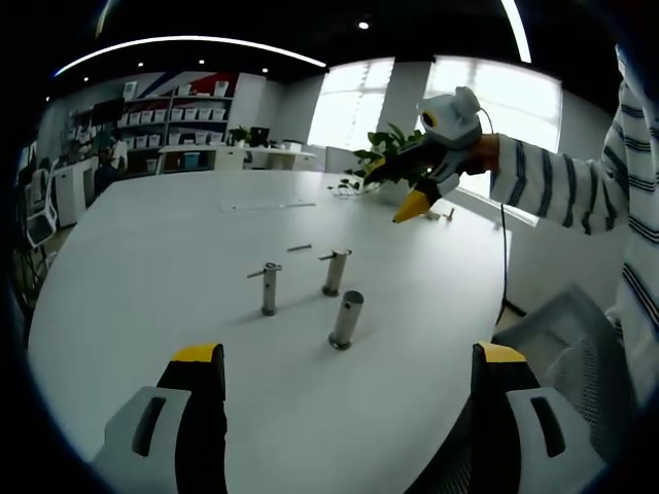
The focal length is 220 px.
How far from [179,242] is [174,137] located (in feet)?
16.657

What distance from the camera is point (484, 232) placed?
1066mm

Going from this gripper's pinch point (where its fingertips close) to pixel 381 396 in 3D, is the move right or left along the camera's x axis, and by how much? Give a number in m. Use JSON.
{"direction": "right", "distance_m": 0.032}

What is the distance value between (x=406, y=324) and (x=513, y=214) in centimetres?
238.5

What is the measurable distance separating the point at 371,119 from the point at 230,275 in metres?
3.487

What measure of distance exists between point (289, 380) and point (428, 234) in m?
0.639

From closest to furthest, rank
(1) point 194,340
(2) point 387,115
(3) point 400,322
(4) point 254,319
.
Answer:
(1) point 194,340 < (4) point 254,319 < (3) point 400,322 < (2) point 387,115

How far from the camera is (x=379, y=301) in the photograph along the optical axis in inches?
12.17

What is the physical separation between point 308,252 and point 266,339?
206 millimetres

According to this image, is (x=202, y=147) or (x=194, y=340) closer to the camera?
(x=194, y=340)

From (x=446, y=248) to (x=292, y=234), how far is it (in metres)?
0.444

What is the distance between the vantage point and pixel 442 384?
7.55 inches

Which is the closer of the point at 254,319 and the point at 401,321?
the point at 254,319

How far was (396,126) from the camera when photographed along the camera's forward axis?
2.574 metres

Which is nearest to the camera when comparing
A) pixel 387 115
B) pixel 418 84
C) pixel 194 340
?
pixel 194 340

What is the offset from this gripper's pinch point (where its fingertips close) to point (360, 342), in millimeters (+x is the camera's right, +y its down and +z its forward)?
(15, 44, 117)

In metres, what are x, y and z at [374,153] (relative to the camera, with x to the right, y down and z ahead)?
(0.126, -0.417, 0.855)

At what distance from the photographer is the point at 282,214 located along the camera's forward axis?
20.72 inches

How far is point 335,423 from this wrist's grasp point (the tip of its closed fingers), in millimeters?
88

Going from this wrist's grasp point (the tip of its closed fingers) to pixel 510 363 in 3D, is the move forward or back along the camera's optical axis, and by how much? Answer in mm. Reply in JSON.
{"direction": "back", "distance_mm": 45}

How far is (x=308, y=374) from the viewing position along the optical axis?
0.592 ft

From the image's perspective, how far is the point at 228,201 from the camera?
1.758ft

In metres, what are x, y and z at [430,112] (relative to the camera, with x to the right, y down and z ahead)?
(0.106, -0.171, 0.213)

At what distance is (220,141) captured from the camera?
398.6 cm

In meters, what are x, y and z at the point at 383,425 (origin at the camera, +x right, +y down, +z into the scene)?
(0.034, 0.152, 0.144)

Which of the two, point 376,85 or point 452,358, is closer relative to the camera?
point 452,358

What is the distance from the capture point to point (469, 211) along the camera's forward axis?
1675 millimetres
